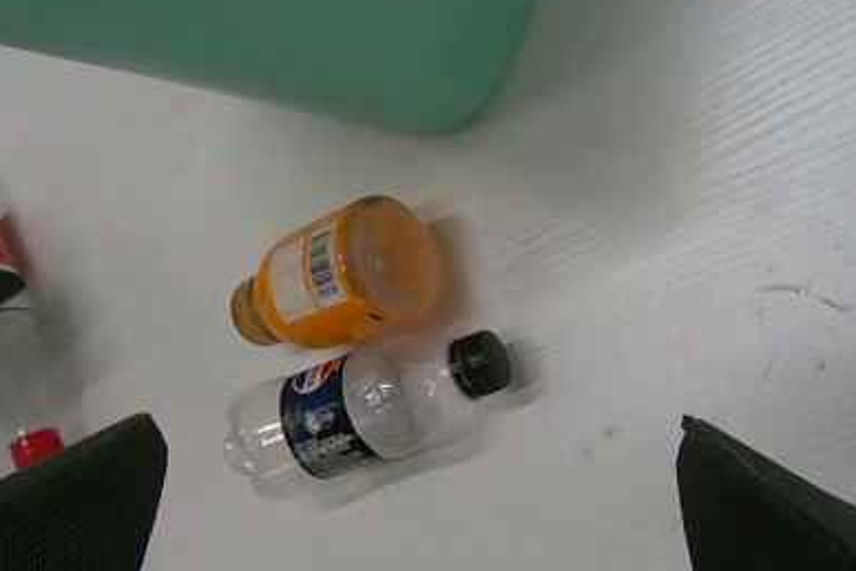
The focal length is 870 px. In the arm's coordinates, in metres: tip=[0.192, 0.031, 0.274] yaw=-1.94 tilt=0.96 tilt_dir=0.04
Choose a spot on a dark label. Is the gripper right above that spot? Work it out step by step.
Dark label: at (317, 426)
Going straight down, the gripper lands at: (737, 360)
Error right in the picture ≈ -0.187 m
Error up in the picture ≈ -0.037 m
Picture right, in the arm's axes = (cos(yaw), sin(yaw)) = (cos(-1.94), sin(-1.94)) = (-0.361, -0.933)
Picture up, in the arm's axes = (-sin(yaw), cos(yaw)) = (0.933, -0.361)
Move = error right * picture right + error up * picture up = -0.187 * (-0.361, -0.933) + (-0.037) * (0.933, -0.361) = (0.033, 0.188) m
Goal = tip + move = (0.192, 0.031) + (0.033, 0.188) = (0.225, 0.219) m
Length of the move = sqrt(0.033^2 + 0.188^2) = 0.191 m
Lined up (within 0.02 m)? 0.191 >= 0.02, so no
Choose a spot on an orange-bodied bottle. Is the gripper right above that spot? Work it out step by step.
Orange-bodied bottle: at (357, 271)
Going straight down, the gripper lands at: (737, 360)
Error right in the picture ≈ -0.155 m
Error up in the picture ≈ 0.038 m
Picture right, in the arm's axes = (cos(yaw), sin(yaw)) = (cos(-1.94), sin(-1.94)) = (-0.361, -0.933)
Picture up, in the arm's axes = (-sin(yaw), cos(yaw)) = (0.933, -0.361)
Move = error right * picture right + error up * picture up = -0.155 * (-0.361, -0.933) + 0.038 * (0.933, -0.361) = (0.091, 0.131) m
Goal = tip + move = (0.192, 0.031) + (0.091, 0.131) = (0.283, 0.162) m
Length of the move = sqrt(0.091^2 + 0.131^2) = 0.160 m
Lined up (within 0.02 m)? 0.160 >= 0.02, so no
